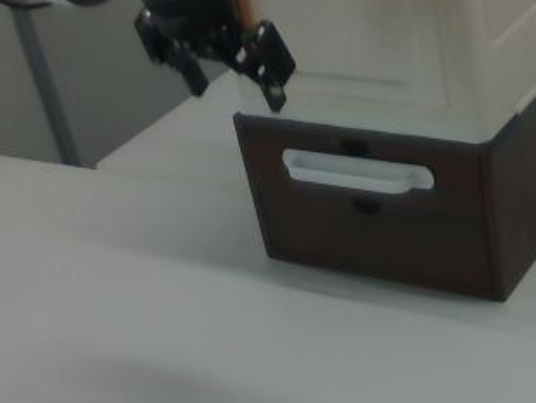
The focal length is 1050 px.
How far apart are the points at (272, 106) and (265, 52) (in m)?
0.080
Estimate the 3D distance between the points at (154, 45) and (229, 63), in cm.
8.8
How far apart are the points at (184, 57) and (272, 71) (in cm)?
9.4
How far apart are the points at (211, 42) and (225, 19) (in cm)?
3.3
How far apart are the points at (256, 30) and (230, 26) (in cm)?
2.4
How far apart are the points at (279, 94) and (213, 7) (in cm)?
11.7
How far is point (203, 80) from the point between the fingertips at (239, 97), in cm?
4.5
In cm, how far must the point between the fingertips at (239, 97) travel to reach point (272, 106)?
5.0
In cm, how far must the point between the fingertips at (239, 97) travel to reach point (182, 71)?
6.0
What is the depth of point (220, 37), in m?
0.955
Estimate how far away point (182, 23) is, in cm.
91.8
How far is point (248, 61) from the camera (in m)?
0.978
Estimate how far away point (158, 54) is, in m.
1.018
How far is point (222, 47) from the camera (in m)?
0.965
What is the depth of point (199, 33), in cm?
92.9
